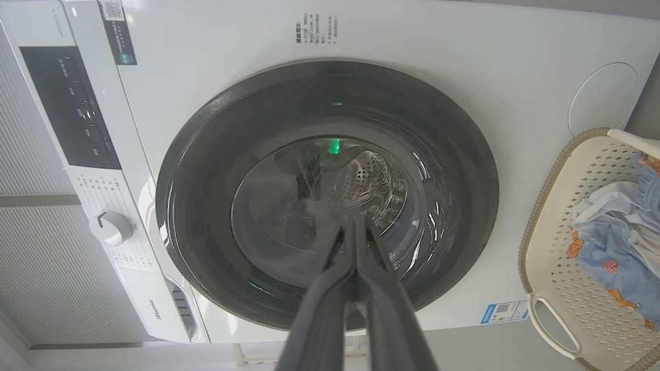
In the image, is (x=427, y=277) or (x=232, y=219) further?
(x=427, y=277)

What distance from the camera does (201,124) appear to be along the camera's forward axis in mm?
343

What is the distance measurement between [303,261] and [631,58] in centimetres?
57.1

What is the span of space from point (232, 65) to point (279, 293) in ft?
1.212

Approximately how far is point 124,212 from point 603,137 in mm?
665

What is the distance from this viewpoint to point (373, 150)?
0.435 metres

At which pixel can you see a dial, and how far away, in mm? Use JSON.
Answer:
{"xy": [112, 227], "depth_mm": 448}

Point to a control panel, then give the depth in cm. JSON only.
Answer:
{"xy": [69, 108], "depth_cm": 38.4}

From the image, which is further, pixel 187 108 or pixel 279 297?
pixel 279 297

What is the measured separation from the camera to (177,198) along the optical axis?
392 mm

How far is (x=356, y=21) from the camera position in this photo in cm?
34.4

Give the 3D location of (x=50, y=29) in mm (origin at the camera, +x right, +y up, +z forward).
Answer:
(-306, 170, 340)

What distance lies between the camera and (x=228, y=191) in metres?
0.423

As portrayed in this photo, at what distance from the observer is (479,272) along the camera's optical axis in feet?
1.774

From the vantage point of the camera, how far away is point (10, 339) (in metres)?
1.675

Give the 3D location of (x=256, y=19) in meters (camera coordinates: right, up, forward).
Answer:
(-0.081, 0.181, 0.341)

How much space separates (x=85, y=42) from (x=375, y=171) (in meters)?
0.392

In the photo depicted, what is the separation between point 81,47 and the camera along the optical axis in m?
0.348
